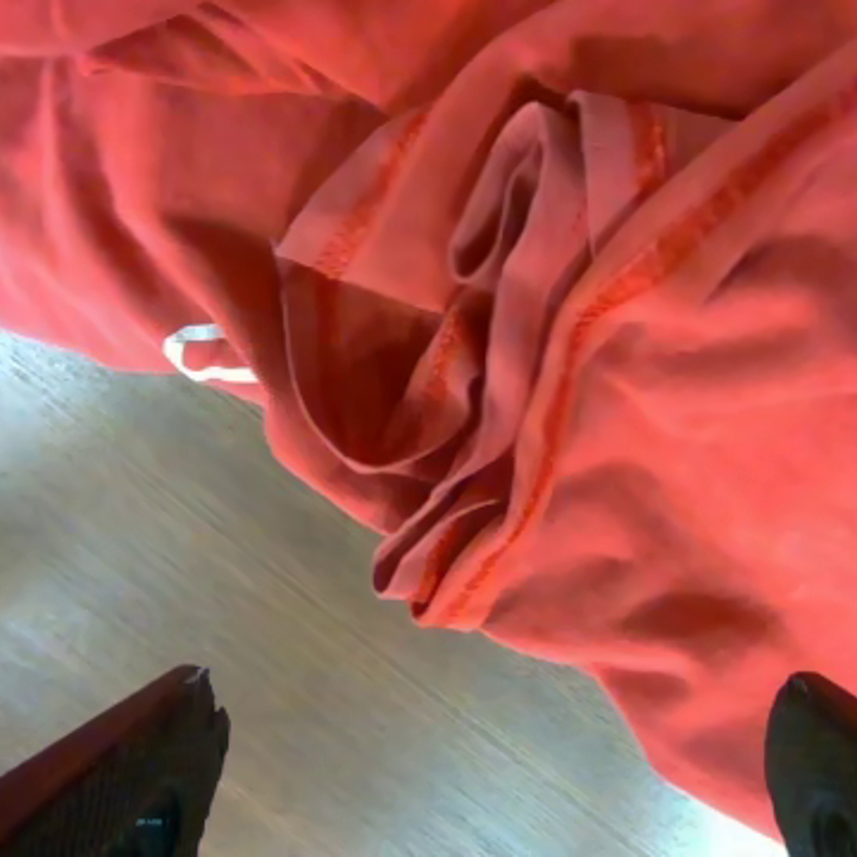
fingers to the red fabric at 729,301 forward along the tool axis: 5.9 cm
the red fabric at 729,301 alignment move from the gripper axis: Right: 4.0 cm, up: 3.5 cm
